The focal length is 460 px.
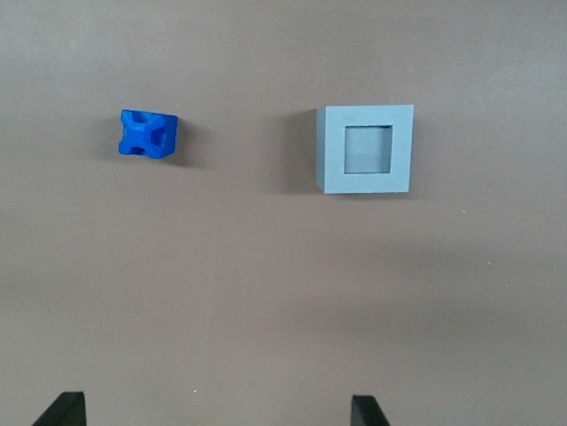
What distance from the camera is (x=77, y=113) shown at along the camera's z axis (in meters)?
0.53

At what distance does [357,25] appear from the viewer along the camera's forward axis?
1.748 ft

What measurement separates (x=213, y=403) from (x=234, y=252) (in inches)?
8.84

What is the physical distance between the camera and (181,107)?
1.767ft

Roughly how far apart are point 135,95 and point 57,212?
17.8 centimetres

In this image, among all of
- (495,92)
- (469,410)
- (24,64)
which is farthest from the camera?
(469,410)

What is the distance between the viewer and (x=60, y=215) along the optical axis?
0.56 meters

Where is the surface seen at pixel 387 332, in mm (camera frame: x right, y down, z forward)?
(140, 162, 613)

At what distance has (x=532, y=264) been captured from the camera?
1.985 feet

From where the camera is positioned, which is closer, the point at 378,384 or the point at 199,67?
the point at 199,67

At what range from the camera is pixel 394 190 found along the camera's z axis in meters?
0.49

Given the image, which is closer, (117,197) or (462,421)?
(117,197)

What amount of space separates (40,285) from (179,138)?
26.9 centimetres

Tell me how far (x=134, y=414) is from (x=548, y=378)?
585 millimetres

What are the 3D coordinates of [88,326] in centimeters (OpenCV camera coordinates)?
(-26.2, 15.3, 58.6)

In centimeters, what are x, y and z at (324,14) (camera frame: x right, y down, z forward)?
(4.5, -22.4, 52.9)

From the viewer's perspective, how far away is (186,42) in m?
0.53

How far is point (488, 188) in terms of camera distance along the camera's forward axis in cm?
58.1

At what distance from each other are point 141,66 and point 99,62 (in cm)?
4.9

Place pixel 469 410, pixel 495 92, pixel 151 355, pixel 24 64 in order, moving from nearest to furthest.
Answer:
1. pixel 24 64
2. pixel 495 92
3. pixel 151 355
4. pixel 469 410

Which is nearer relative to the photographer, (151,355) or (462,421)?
(151,355)

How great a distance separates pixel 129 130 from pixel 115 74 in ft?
0.38

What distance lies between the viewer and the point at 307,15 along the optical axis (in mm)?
528
